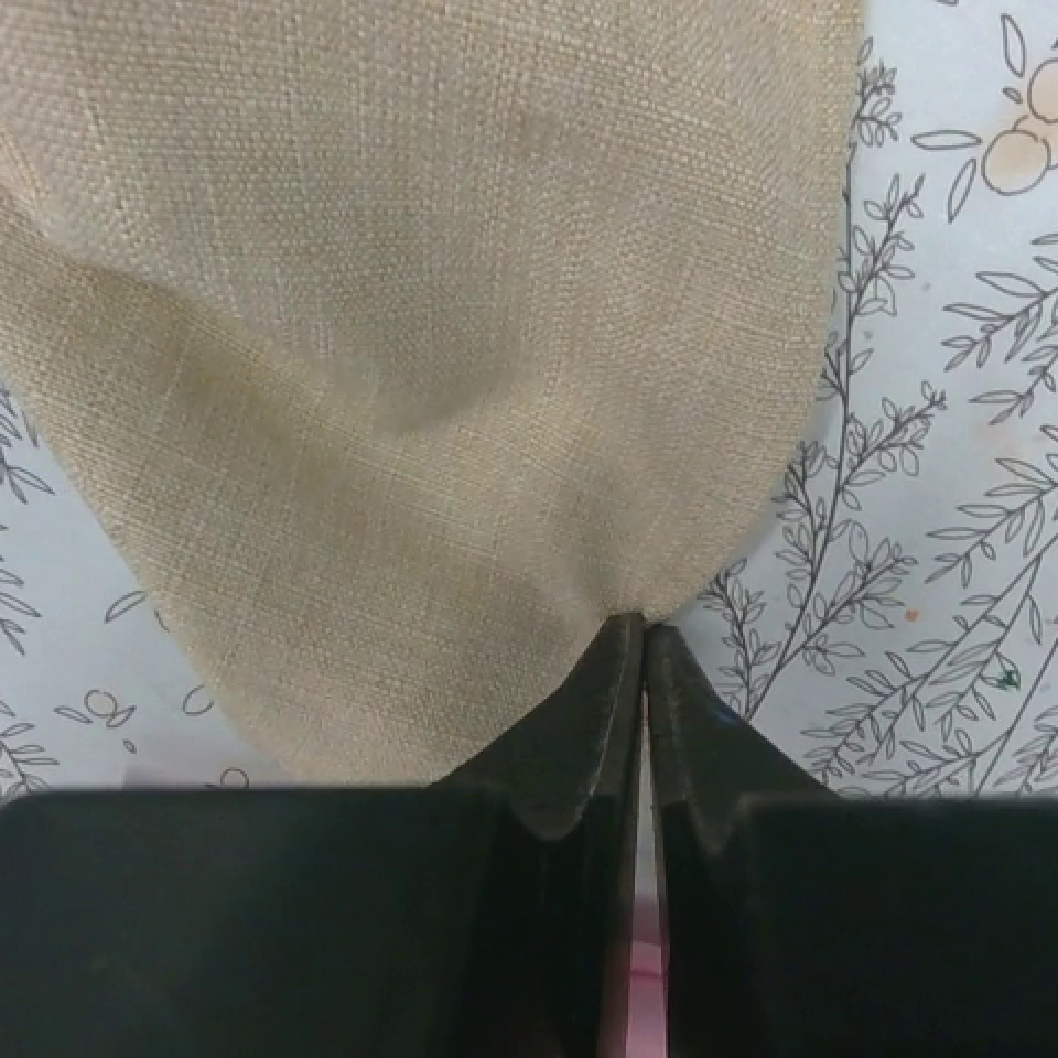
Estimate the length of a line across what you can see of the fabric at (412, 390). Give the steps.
Physical span ≈ 11.9 cm
Edge pixels: (18, 390), (810, 390)
Span in the image = 810 - 18 = 792 px
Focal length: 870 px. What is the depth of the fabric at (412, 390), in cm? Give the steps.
Depth = focal length × physical span / span in the image = 870 × 11.9 / 792 = 13.1 cm
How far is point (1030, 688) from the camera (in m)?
0.152
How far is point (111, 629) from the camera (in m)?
0.156
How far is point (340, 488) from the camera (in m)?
0.137
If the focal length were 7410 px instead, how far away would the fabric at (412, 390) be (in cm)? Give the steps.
Depth = focal length × physical span / span in the image = 7410 × 11.9 / 792 = 111.3 cm
